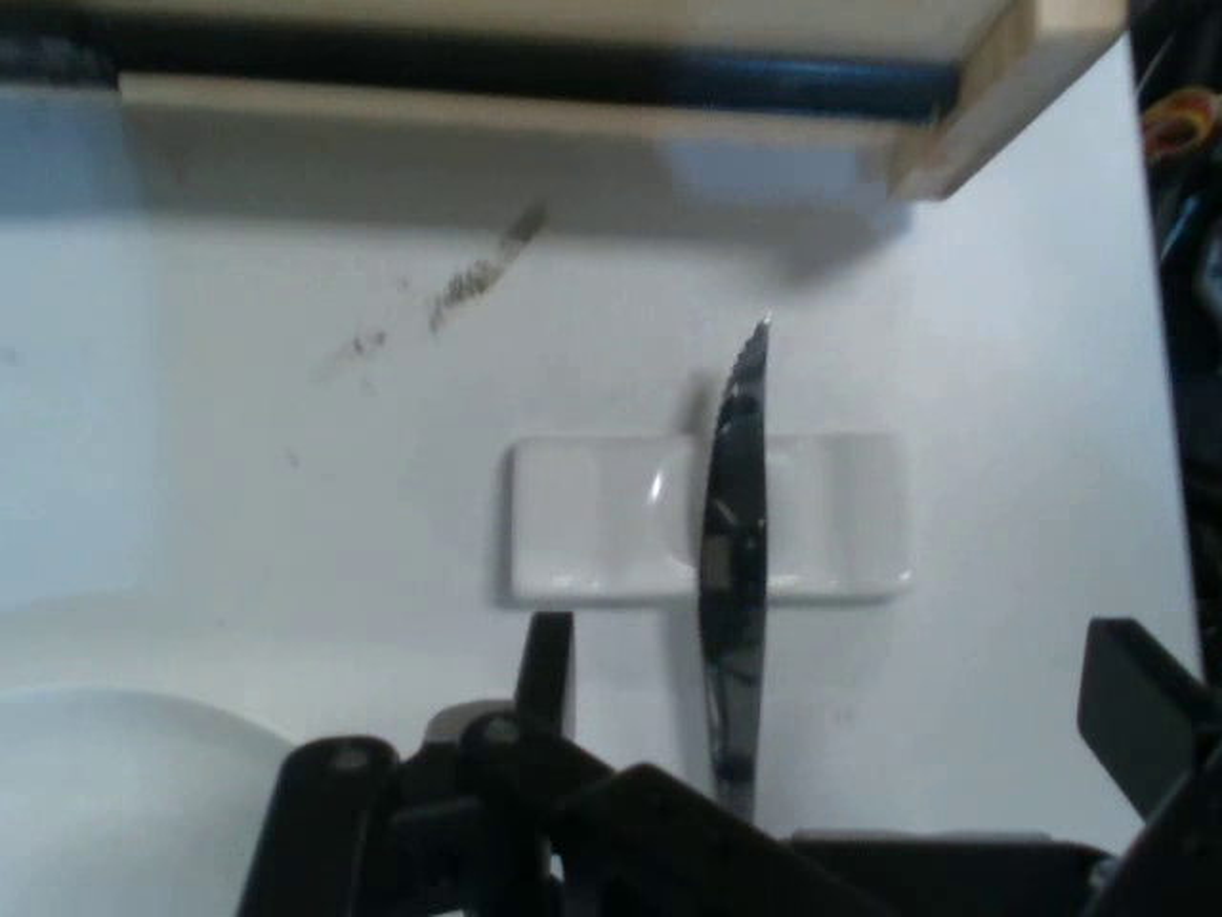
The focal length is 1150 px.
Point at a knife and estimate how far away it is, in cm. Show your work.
Pixel: (736, 501)
Endpoints: (699, 569), (766, 570)
Size in pixels = √((766 − 699)² + (570 − 569)²) = 67 px
Real size ≈ 1.6 cm
Depth = focal length × real size / size in pixels = 1150 × 1.6 / 67 = 27.5 cm
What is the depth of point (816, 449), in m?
0.286
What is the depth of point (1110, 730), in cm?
16.2
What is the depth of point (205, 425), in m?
0.291
